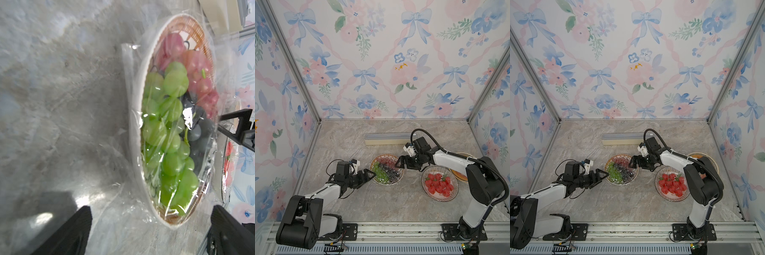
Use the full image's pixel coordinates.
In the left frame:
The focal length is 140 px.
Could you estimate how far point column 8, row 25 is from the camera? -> about 78 mm
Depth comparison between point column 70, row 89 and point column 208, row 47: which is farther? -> point column 208, row 47
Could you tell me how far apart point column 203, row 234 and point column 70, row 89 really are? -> about 424 mm
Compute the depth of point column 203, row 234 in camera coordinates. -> about 327 mm
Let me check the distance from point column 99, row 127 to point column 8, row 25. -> about 65 mm
